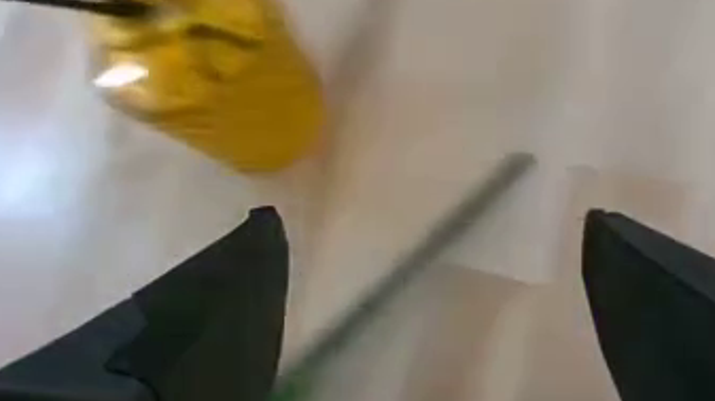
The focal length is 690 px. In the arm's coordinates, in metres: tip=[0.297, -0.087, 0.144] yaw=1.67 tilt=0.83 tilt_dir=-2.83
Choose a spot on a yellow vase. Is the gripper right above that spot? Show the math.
Yellow vase: at (202, 66)
Going straight down, the gripper lands at: (506, 358)
Error right in the image ≈ -0.091 m
Error up in the image ≈ 0.091 m
Image right, in the arm's axes = (cos(yaw), sin(yaw)) = (cos(1.67), sin(1.67)) = (-0.099, 0.995)
Image up, in the arm's axes = (-sin(yaw), cos(yaw)) = (-0.995, -0.099)
Move = error right × image right + error up × image up = -0.091 × (-0.099, 0.995) + 0.091 × (-0.995, -0.099) = (-0.082, -0.100) m
Target = tip + move = (0.297, -0.087) + (-0.082, -0.100) = (0.215, -0.187) m
Length of the move = √((-0.082)² + (-0.100)²) = 0.129 m
Lined up (within 0.02 m)? 0.129 ≥ 0.02, so no
